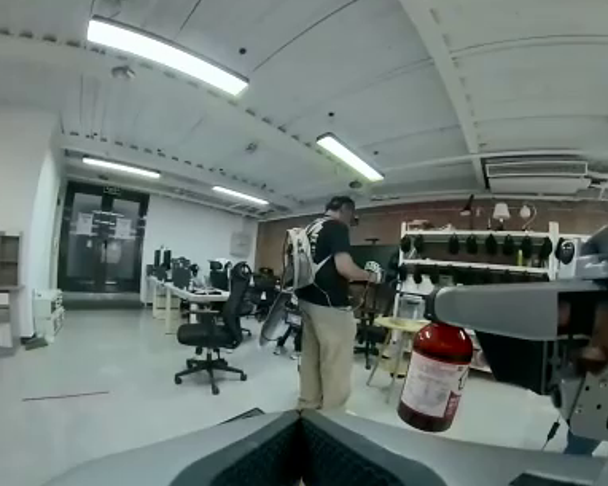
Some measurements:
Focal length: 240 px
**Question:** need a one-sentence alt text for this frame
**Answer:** A person wearing a backpack stands in a bright office-like workshop with desks, chairs and shelves, while a container with a label sits by a gripper in the foreground.

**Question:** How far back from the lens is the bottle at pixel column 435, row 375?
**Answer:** 0.13 m

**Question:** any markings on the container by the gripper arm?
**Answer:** Yes, it has a pale label with print on it, too blurry to read.

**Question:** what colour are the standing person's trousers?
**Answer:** Tan / khaki

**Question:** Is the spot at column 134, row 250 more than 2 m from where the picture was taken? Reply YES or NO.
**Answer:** YES

